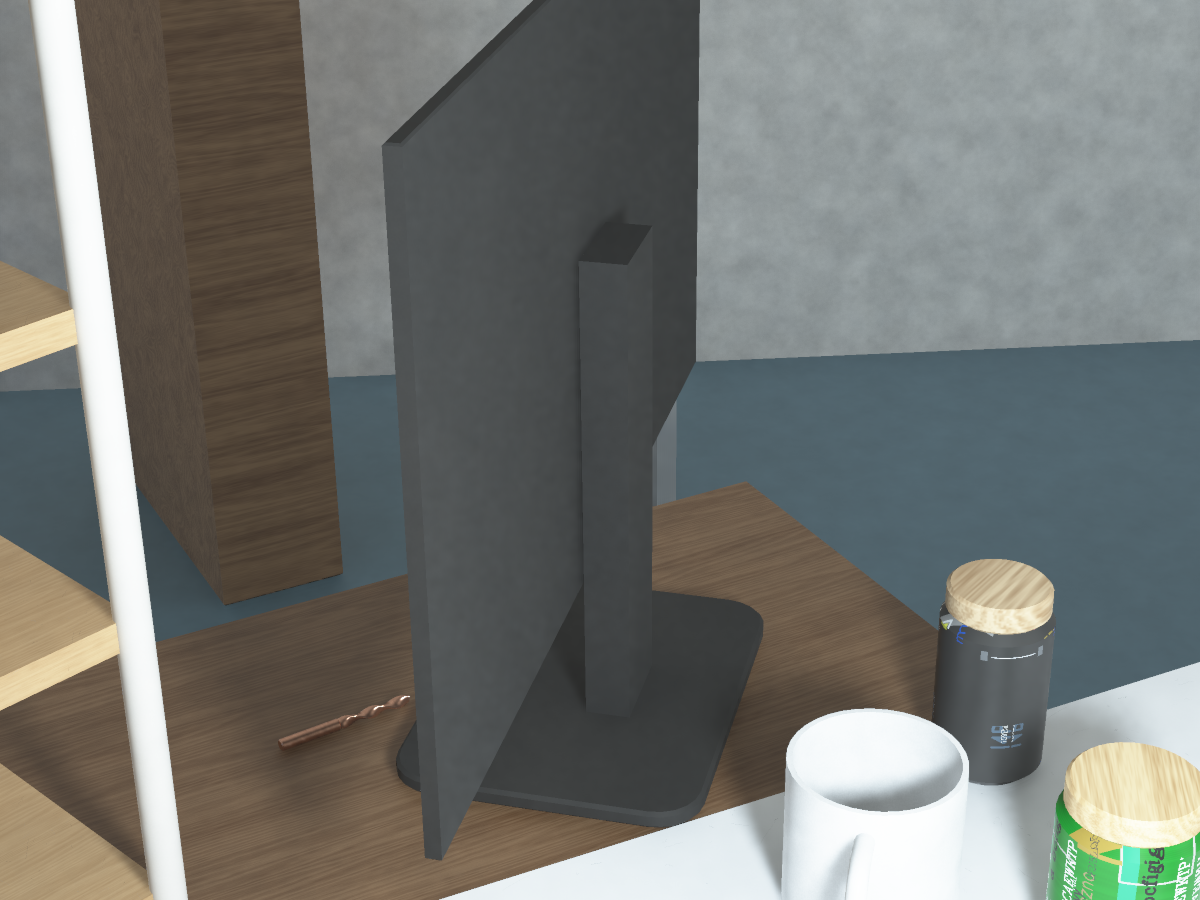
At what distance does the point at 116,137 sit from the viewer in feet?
9.264

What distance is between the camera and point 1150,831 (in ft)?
3.069

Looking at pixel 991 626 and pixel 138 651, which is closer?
pixel 138 651

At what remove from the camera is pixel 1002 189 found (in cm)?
347.6

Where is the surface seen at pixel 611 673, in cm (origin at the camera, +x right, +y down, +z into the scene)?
(0.6, 12.3, 116.0)

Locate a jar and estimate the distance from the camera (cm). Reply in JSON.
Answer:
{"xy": [995, 666], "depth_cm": 108.6}

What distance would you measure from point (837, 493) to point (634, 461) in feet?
6.801

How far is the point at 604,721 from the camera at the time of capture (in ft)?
3.829

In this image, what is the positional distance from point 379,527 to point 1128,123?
139.5 centimetres

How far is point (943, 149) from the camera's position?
3.436m

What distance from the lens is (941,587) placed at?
114.64 inches

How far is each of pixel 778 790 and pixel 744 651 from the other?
12.0 centimetres

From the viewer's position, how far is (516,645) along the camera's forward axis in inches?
40.10

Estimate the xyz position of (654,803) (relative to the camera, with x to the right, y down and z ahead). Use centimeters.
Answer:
(2.8, 18.4, 110.0)

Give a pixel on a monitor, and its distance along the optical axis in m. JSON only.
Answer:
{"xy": [553, 424], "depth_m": 1.043}

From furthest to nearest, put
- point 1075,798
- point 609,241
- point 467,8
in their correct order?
point 467,8
point 609,241
point 1075,798

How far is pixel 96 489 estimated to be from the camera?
93.0 centimetres

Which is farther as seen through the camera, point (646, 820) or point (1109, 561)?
point (1109, 561)

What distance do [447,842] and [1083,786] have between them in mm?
289
